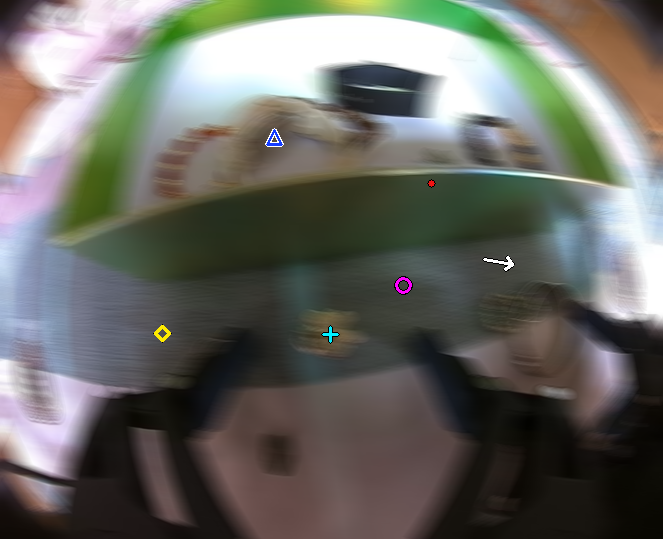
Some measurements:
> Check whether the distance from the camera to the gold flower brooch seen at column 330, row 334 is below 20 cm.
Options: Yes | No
Yes
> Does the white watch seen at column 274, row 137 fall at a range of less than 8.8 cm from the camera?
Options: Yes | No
No
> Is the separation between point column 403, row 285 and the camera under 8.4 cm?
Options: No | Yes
No
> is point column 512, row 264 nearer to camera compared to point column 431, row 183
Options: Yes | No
No
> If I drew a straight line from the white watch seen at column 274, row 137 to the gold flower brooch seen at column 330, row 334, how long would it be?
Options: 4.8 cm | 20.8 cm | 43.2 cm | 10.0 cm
10.0 cm
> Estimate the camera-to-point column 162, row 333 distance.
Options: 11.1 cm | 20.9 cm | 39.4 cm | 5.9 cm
11.1 cm
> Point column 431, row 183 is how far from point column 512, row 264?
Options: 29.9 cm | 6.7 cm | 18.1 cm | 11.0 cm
11.0 cm
